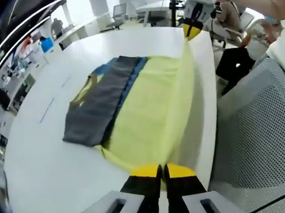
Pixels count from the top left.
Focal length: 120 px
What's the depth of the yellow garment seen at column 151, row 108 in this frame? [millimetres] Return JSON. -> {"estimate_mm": 263}
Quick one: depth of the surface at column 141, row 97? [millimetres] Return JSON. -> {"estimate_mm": 287}
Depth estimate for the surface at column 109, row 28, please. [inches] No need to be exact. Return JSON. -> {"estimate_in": 133}
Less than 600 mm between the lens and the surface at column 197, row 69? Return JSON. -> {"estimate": true}
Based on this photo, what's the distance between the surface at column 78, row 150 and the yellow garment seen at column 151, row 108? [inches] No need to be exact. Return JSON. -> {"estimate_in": 8}
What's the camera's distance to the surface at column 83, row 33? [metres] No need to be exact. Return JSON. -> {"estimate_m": 2.28}
